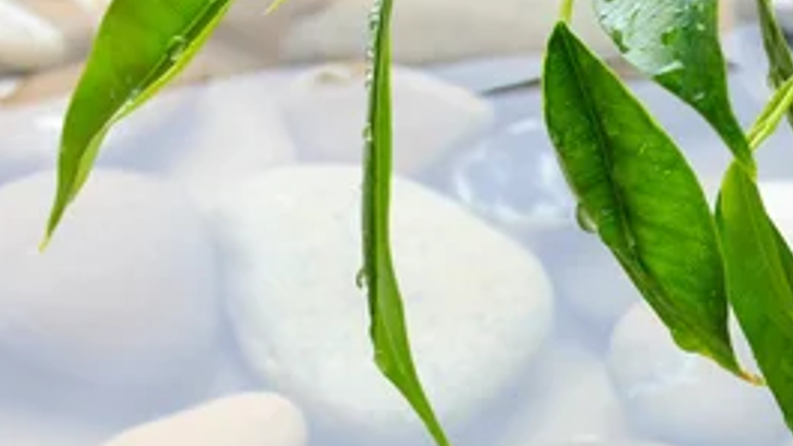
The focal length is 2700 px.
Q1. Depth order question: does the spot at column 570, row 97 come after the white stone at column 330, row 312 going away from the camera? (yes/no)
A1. no

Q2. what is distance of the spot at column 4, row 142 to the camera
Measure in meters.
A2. Close to 0.653m.

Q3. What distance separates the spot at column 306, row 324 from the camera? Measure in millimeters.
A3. About 603mm.

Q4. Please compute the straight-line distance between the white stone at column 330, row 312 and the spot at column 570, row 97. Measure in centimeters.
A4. It's about 26.4cm.

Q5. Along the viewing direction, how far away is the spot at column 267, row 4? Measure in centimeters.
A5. It's roughly 69.6cm from the lens.

